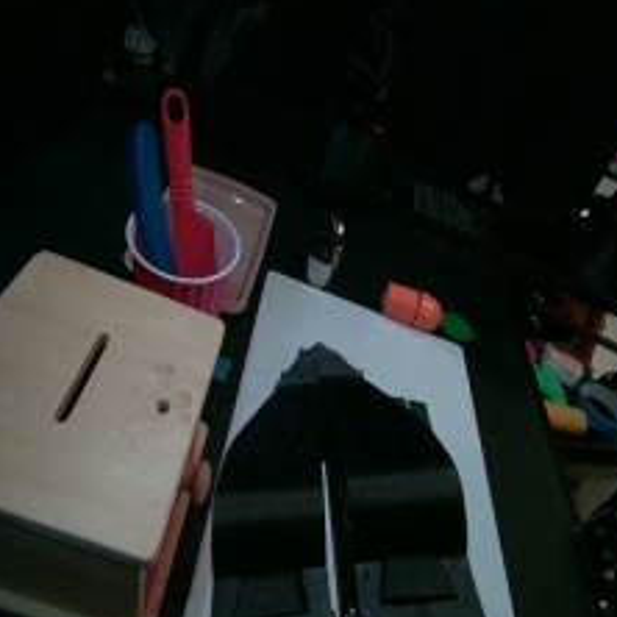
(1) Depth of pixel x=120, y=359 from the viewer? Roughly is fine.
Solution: 34 centimetres
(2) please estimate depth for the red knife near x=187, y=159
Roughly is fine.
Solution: 48 centimetres
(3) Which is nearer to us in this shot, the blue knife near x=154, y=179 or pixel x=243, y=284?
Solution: The blue knife near x=154, y=179
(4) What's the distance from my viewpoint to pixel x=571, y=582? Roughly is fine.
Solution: 48 centimetres
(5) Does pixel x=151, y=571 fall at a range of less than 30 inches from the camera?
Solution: Yes
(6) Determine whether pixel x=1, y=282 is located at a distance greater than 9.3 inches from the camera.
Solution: Yes
